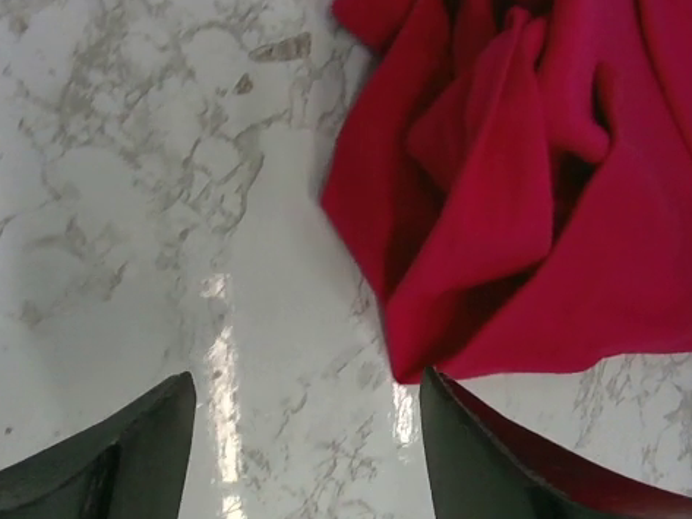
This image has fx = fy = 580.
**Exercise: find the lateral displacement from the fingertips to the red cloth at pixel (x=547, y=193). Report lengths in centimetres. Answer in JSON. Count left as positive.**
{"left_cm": -8.2}

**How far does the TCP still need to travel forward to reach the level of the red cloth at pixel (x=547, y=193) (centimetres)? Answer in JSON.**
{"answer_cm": 7.4}

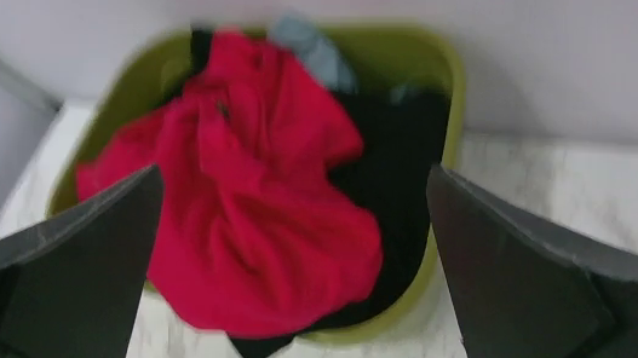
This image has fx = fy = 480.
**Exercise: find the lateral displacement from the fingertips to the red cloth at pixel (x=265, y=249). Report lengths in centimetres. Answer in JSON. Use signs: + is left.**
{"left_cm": 1.9}

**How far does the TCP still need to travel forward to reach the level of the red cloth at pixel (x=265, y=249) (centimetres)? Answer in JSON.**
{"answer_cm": 4.6}

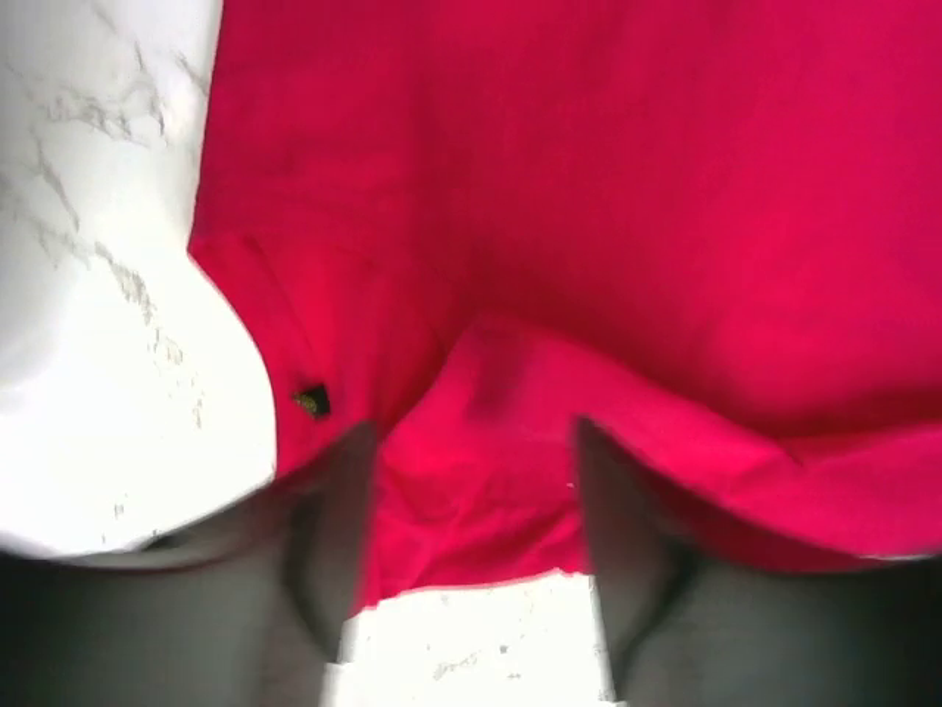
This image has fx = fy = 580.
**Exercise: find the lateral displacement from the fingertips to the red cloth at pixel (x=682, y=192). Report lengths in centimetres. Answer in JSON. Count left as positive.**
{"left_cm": -8.3}

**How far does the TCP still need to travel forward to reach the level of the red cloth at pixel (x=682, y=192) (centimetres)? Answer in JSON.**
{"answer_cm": 11.5}

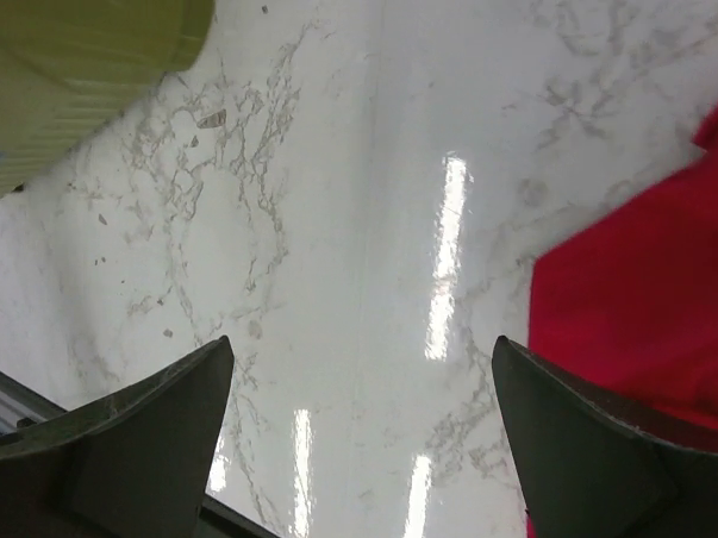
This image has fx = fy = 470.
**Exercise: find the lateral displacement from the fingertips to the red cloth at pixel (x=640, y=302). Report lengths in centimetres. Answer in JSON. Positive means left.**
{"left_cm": -10.5}

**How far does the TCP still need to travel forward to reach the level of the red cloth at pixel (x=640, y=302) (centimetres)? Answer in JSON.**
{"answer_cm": 2.7}

